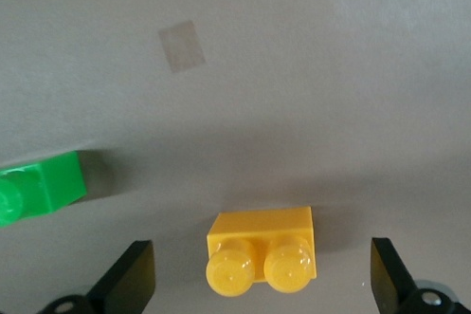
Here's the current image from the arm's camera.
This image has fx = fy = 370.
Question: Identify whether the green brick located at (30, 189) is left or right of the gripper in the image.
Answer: Left.

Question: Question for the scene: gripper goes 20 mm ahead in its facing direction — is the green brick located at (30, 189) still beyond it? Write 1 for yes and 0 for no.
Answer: 1

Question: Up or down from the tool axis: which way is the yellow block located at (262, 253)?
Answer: Down.

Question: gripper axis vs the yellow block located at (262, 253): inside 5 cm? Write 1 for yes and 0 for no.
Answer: 1

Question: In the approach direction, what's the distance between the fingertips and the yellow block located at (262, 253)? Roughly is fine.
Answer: Approximately 2 in.

